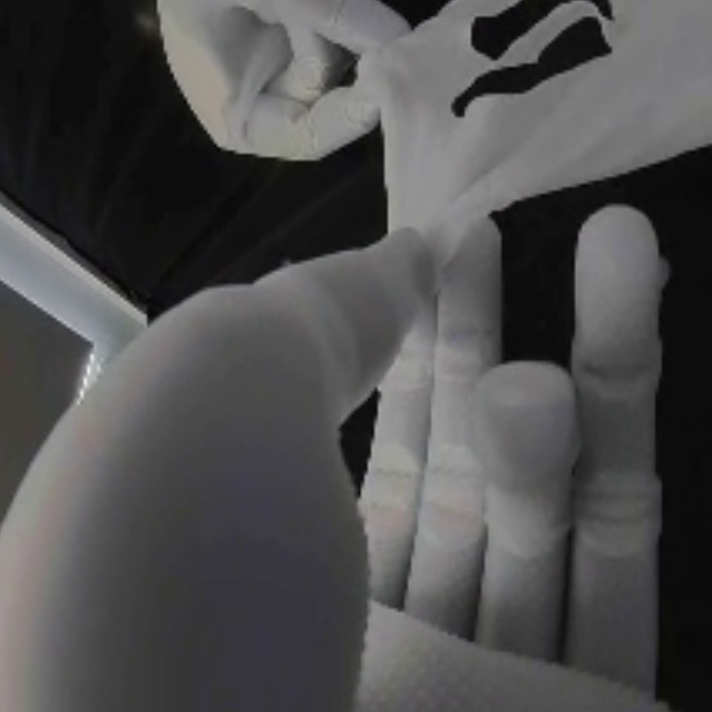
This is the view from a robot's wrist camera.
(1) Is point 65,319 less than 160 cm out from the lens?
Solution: Yes
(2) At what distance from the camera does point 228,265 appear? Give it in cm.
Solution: 132.0 cm
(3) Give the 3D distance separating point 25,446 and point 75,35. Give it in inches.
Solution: 36.2 in
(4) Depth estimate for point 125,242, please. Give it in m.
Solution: 1.376 m
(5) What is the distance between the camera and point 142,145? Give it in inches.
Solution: 46.4 in
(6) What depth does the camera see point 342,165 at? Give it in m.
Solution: 1.085 m
